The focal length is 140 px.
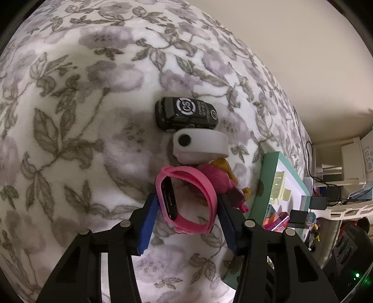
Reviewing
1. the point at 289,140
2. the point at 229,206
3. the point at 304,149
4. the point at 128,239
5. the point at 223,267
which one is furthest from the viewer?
the point at 304,149

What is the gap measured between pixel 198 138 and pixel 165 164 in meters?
0.05

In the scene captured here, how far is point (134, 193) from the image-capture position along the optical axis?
122mm

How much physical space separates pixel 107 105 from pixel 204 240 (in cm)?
18.3

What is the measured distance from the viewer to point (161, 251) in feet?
0.42

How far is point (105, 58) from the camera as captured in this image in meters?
0.11

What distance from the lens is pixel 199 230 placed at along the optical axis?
117 millimetres

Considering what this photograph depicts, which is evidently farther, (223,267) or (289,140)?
(289,140)

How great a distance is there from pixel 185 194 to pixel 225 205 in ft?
0.18

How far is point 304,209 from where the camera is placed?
308 mm

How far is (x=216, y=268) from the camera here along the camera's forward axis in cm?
15.8

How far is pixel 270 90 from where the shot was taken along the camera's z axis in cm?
27.9

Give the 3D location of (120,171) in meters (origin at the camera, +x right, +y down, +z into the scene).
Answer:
(-0.059, 0.010, 0.118)

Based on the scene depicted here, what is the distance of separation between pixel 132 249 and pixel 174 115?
0.11 m

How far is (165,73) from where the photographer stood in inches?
5.83

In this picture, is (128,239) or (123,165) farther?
(123,165)

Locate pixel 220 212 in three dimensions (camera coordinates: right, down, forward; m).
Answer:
(0.027, 0.041, 0.104)
